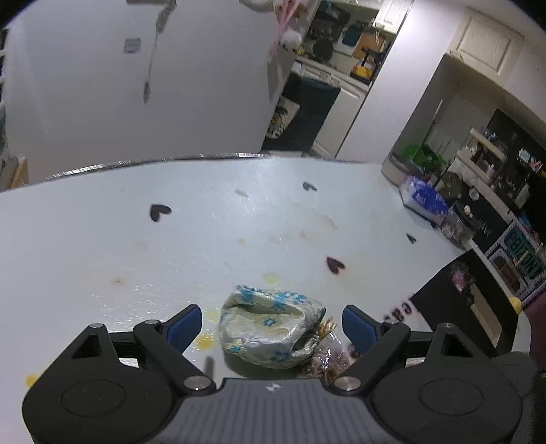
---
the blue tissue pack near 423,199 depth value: 523 mm
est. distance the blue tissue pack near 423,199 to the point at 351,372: 590 mm
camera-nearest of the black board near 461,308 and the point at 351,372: The point at 351,372
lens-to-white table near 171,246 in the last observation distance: 257 mm
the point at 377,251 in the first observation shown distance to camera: 380 mm
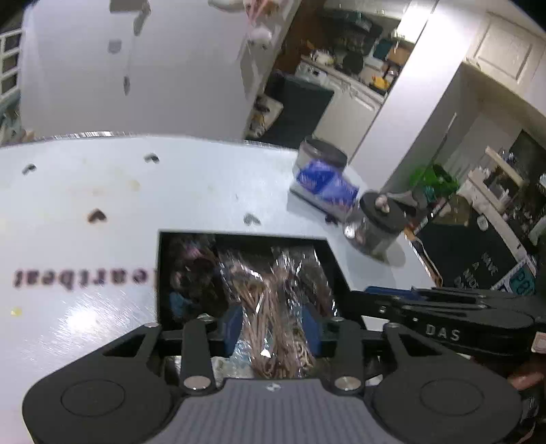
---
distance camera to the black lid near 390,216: 409 mm
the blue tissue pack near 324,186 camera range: 457 mm
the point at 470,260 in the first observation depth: 390 mm
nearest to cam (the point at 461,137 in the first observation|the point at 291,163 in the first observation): The point at 291,163 in the first observation
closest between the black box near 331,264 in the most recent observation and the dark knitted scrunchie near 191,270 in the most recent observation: The dark knitted scrunchie
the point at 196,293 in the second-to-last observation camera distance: 231 mm
